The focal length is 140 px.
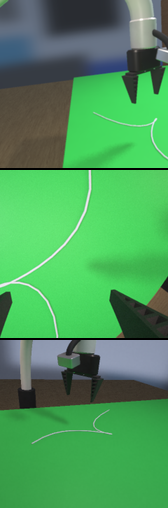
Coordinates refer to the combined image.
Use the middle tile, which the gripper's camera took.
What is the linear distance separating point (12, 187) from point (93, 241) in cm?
15.0

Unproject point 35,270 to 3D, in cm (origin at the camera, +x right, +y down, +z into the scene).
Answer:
(-7.7, 2.7, 20.8)

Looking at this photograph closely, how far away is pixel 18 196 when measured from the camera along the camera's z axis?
0.572 feet

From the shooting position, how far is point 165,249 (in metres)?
0.245

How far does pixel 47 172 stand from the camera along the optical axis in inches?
6.82

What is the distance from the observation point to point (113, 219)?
210mm

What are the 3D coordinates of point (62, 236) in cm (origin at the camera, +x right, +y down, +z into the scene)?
(-3.2, -2.6, 20.2)

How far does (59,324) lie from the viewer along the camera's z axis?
0.799ft

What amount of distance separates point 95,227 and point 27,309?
186mm

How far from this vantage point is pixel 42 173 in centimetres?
17.2

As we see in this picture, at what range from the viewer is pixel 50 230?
19.7 cm

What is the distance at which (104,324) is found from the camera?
26.4 centimetres

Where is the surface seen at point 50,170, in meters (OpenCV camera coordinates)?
(-0.046, -0.124, 0.174)

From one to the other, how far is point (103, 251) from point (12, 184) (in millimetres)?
178

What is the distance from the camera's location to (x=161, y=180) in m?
0.209
